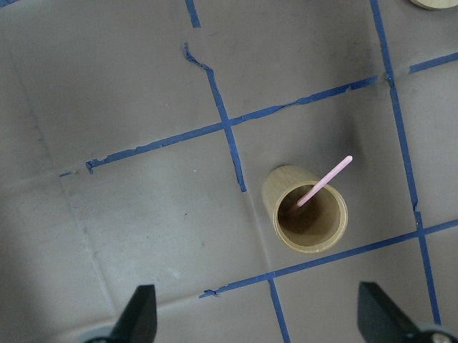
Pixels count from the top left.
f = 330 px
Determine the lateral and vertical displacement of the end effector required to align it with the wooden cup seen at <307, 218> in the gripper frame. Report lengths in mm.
Move the gripper 91 millimetres to the right and 33 millimetres down.
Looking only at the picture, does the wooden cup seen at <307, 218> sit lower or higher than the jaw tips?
The wooden cup seen at <307, 218> is higher in the picture.
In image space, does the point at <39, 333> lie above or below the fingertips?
In the image, the point at <39, 333> is below the fingertips.
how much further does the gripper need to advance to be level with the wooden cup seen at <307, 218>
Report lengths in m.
Around 0.288 metres forward.
